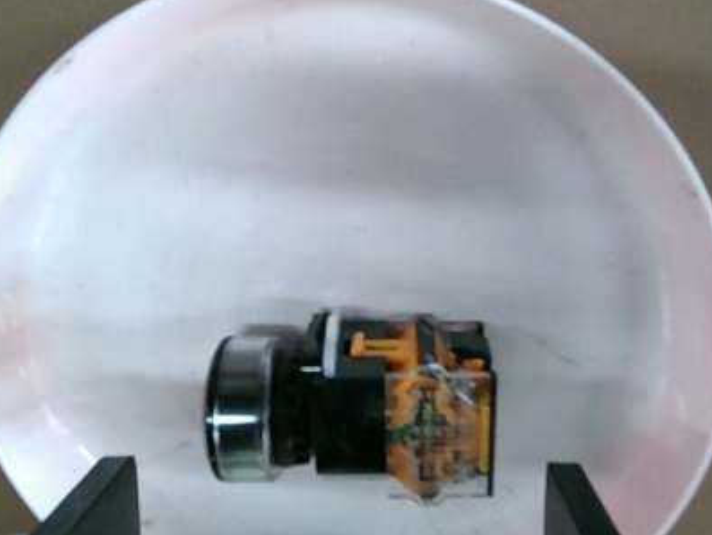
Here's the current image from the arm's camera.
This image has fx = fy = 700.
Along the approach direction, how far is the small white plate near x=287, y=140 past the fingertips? The forward distance from the fingertips along the approach axis to the small white plate near x=287, y=140 is 11 millimetres.
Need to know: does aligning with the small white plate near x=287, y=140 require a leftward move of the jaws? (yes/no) Yes.
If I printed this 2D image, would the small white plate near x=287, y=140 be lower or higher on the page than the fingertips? The small white plate near x=287, y=140 is higher in the 2D image.
